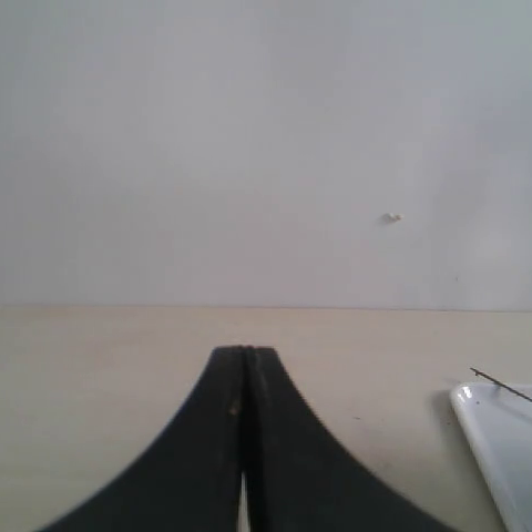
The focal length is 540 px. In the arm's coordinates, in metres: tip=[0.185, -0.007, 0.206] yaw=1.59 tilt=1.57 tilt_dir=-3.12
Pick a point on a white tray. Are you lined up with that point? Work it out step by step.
White tray: pixel (524, 448)
Going straight down, the gripper lands: below the image
Gap right in the image ≈ 0.227 m
Gap up in the image ≈ 0.264 m
Image right, in the arm's axes = (cos(yaw), sin(yaw)) = (cos(1.59), sin(1.59)) = (-0.019, 1.000)
Image up, in the arm's axes = (-sin(yaw), cos(yaw)) = (-1.000, -0.019)
Move = gap right · image right + gap up · image up = 0.227 · (-0.019, 1.000) + 0.264 · (-1.000, -0.019) = (-0.268, 0.222) m
Goal = tip + move = (0.185, -0.007) + (-0.268, 0.222) = (-0.083, 0.215) m
Distance to move = √((-0.268)² + 0.222²) = 0.348 m
Lined up (within 0.02 m)? 0.348 ≥ 0.02, so no
